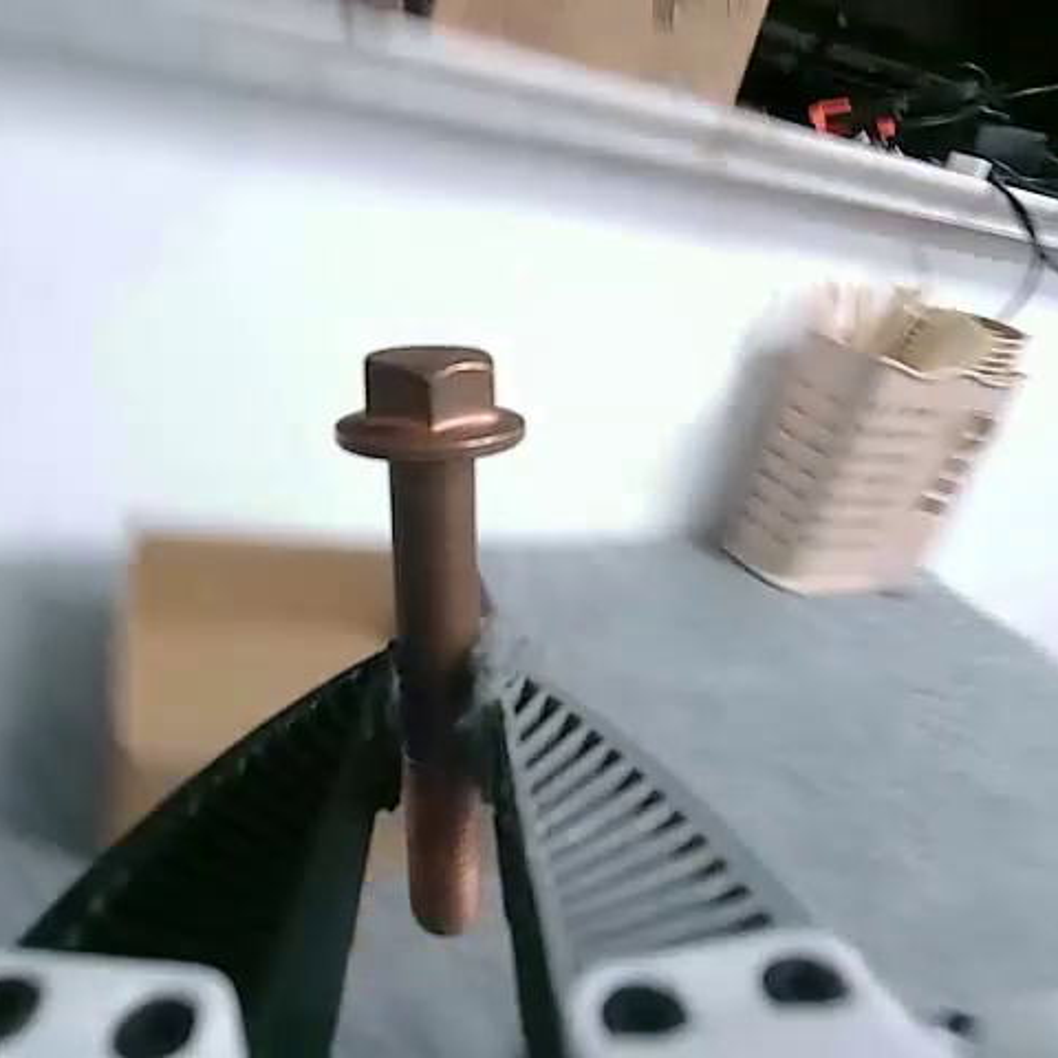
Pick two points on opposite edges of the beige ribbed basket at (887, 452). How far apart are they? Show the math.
Actual size ~ 22.9 cm
Edges: (786, 590), (935, 302)
Size in the image = sqrt((935 - 786)**2 + (590 - 302)**2) = 324 px
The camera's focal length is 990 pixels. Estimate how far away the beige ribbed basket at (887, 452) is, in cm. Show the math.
Depth = focal length * actual size / size in the image = 990 * 22.9 / 324 = 70.0 cm
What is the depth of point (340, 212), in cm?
49.0
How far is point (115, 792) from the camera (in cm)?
31.7
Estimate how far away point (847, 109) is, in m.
0.664
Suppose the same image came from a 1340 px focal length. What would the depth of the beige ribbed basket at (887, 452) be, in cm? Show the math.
Depth = focal length * actual size / size in the image = 1340 * 22.9 / 324 = 94.7 cm
